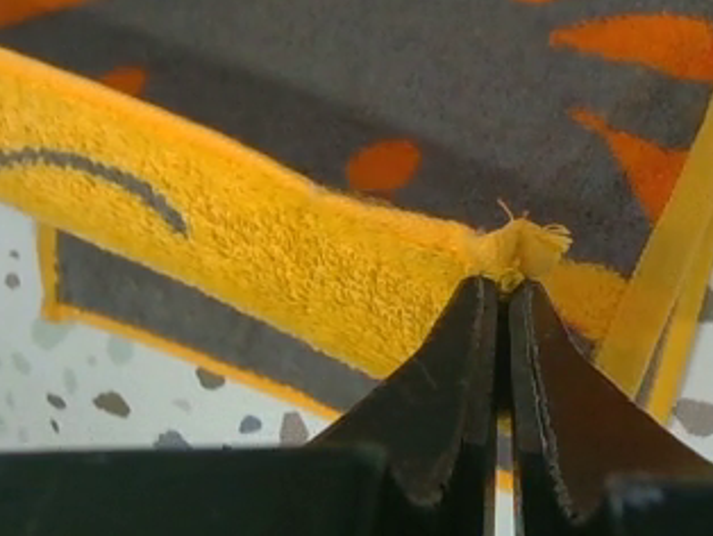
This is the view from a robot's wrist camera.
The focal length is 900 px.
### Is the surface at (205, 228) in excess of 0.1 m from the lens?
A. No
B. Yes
B. Yes

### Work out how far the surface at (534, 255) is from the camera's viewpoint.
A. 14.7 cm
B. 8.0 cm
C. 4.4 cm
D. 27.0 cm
A. 14.7 cm

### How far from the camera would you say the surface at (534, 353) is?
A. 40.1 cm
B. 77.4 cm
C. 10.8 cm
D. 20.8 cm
C. 10.8 cm

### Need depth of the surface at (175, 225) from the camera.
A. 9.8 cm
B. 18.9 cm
B. 18.9 cm

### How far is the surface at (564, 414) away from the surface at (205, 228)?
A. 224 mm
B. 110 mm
B. 110 mm

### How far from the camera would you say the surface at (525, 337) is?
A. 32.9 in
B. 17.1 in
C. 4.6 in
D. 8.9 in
C. 4.6 in

